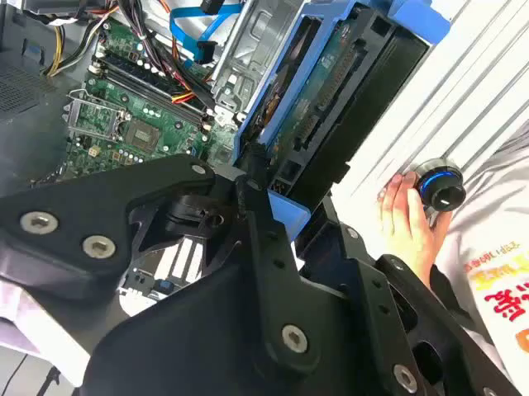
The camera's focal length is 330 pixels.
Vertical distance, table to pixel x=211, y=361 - 15.8 in.
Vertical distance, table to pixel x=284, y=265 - 14.8 in.
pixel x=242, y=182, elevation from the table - 13.1 in.
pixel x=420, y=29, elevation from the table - 13.1 in.
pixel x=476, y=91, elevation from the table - 0.0 in.
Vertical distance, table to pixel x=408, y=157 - 0.0 in.
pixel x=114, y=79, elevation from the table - 0.9 in.
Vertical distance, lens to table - 17.1 in.
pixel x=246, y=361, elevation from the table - 15.7 in.
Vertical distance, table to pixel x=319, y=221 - 13.0 in.
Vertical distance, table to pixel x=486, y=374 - 15.4 in.
